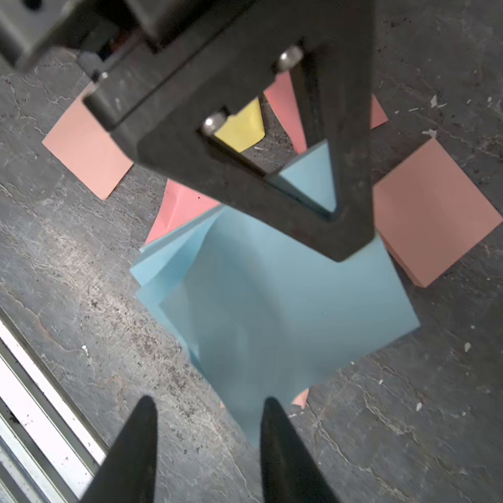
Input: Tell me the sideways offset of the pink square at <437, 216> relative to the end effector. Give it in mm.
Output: Right: 173 mm.
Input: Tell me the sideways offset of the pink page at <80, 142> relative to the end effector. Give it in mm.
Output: Left: 116 mm.
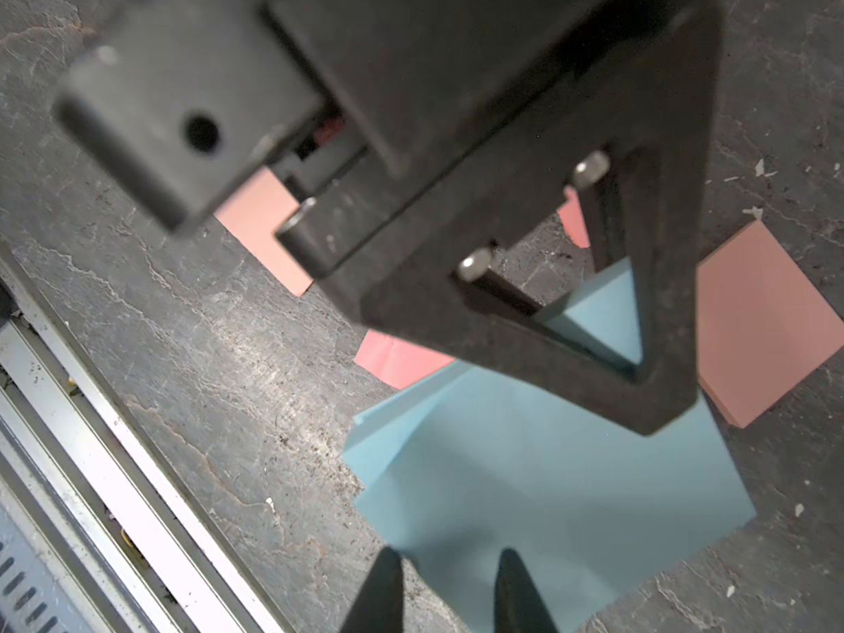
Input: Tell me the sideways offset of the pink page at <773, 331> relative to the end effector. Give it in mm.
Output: Right: 175 mm.
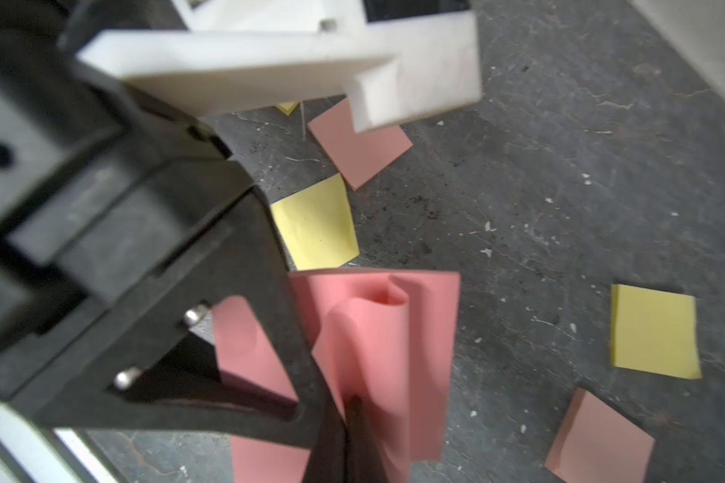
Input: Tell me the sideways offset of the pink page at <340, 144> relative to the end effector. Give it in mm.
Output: Left: 12 mm.
